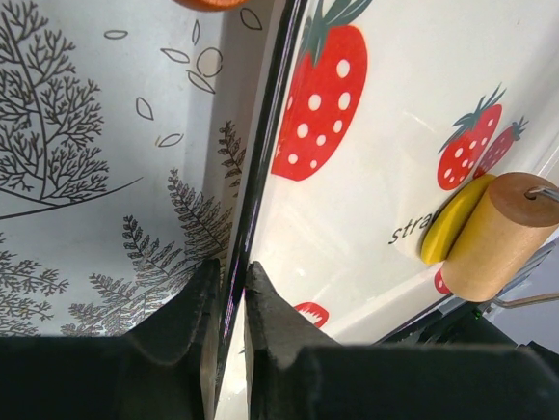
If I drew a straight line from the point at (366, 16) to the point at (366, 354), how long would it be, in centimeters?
Measured point to point, the point at (366, 16) and the point at (366, 354) are 11.3 centimetres apart.

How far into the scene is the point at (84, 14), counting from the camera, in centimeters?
The photo places the point at (84, 14) at a depth of 7.4 centimetres.

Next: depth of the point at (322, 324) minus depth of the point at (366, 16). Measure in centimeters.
From the viewpoint, the point at (322, 324) is farther than the point at (366, 16) by approximately 12.9 centimetres.

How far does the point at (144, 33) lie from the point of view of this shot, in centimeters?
The distance between the lens and the point at (144, 33) is 8.4 centimetres.

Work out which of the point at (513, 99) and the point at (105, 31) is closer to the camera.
In the comparison between the point at (513, 99) and the point at (105, 31), the closer to the camera is the point at (105, 31).

